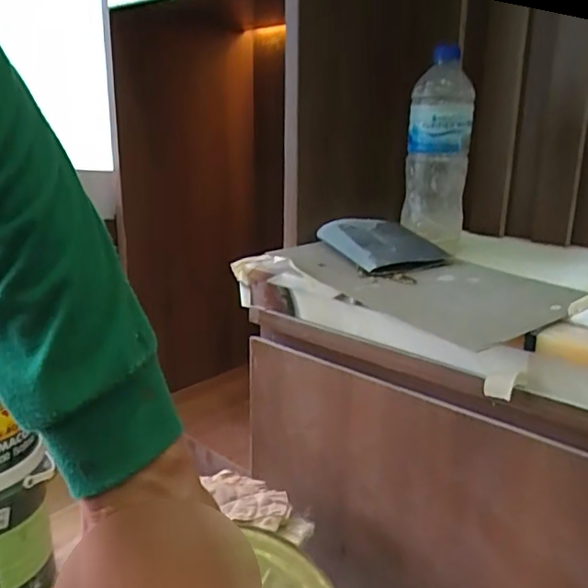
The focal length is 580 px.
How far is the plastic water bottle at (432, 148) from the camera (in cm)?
76.0
